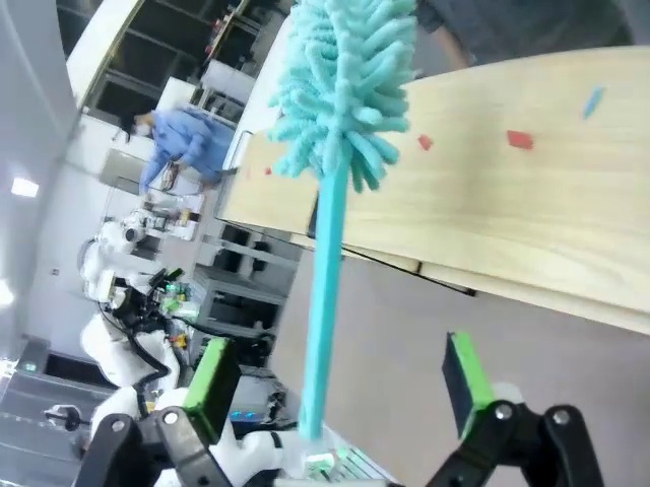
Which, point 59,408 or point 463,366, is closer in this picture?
point 463,366

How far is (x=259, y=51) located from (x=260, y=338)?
4.17 m

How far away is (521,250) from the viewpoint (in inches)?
9.24

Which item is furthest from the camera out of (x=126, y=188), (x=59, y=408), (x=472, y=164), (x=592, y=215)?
(x=126, y=188)

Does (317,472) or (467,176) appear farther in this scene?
(317,472)

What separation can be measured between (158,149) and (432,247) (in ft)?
7.37

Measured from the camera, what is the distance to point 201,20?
500.7cm

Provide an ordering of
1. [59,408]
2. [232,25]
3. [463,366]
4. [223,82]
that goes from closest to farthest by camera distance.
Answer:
[463,366], [59,408], [223,82], [232,25]

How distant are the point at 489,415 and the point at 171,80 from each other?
18.259 feet

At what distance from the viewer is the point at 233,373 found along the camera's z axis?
13.5 cm

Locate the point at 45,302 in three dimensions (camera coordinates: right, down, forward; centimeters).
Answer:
(-458.6, 86.0, 472.6)

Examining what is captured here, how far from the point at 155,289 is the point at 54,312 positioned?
5.87 metres

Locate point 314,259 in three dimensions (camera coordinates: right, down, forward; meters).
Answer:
(-0.032, 0.026, 1.060)

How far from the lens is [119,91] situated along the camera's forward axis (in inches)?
187.64

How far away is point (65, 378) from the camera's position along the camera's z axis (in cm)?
439.8

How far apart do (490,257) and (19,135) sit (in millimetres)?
4025

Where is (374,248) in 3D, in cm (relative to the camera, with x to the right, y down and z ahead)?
(4.8, -0.2, 36.2)

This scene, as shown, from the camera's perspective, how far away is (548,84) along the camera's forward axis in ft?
0.79

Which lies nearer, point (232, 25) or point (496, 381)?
point (496, 381)

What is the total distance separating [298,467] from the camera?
912mm

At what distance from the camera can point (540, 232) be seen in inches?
8.86

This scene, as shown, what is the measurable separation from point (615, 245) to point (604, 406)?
1.202ft

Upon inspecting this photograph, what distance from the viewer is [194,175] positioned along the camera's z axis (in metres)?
2.21
